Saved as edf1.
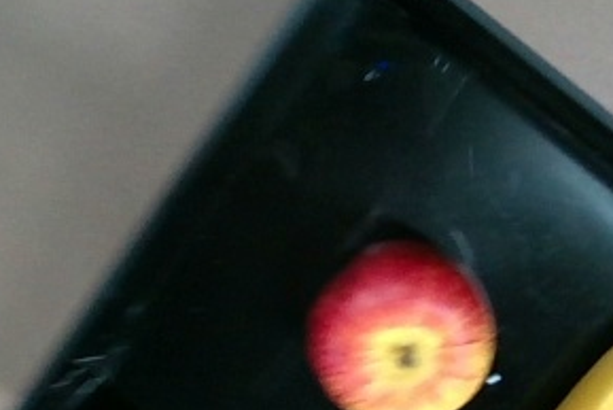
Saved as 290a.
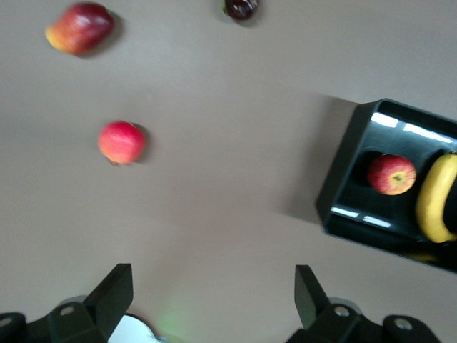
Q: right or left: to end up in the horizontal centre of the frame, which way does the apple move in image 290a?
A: left
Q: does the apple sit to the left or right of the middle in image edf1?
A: right
